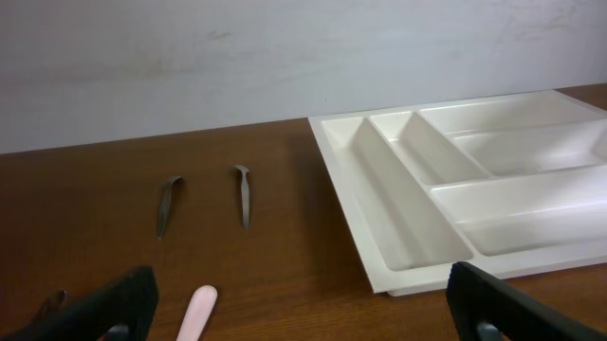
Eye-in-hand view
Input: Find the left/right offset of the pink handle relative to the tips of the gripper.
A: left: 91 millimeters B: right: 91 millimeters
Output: A
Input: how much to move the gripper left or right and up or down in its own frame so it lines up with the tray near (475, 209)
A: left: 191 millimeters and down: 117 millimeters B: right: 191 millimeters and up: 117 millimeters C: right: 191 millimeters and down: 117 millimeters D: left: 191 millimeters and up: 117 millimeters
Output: C
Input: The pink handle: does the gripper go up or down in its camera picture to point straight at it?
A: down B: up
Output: A
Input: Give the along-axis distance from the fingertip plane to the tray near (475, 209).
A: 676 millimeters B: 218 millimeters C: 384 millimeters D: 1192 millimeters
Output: B
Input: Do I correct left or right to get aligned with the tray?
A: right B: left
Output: A
